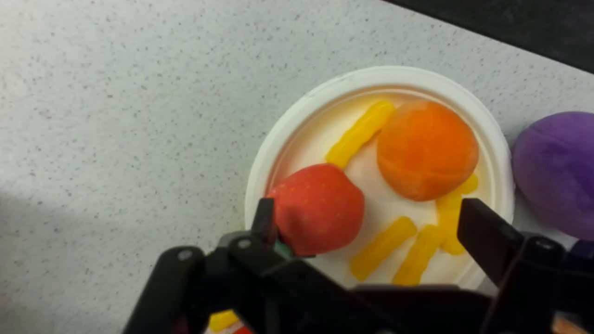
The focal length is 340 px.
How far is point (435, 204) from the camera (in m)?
0.229
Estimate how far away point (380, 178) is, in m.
0.219
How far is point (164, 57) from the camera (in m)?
0.193
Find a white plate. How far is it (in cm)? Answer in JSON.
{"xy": [278, 138], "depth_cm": 20.2}
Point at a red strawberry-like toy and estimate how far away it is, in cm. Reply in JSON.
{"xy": [320, 211], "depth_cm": 17.8}
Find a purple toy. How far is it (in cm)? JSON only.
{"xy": [557, 171], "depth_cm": 18.7}
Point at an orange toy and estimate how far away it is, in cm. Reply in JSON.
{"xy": [427, 151], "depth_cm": 17.8}
